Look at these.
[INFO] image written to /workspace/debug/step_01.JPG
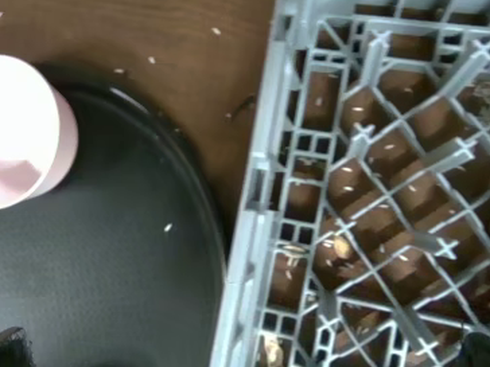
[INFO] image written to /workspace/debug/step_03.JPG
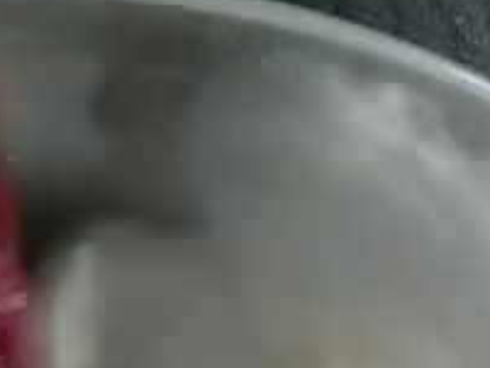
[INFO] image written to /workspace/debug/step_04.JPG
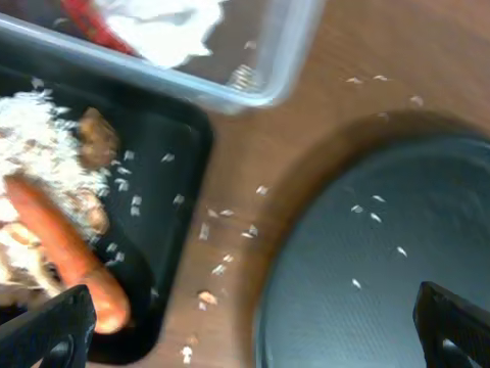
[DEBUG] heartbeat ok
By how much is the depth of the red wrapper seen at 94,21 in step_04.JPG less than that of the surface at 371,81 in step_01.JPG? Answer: 5.3 cm
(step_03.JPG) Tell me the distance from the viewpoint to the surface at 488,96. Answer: 8.4 cm
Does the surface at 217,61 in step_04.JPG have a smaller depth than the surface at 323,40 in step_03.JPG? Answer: No
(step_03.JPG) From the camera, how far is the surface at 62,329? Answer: 7.7 cm
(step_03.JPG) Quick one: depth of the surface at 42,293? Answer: 7.7 cm
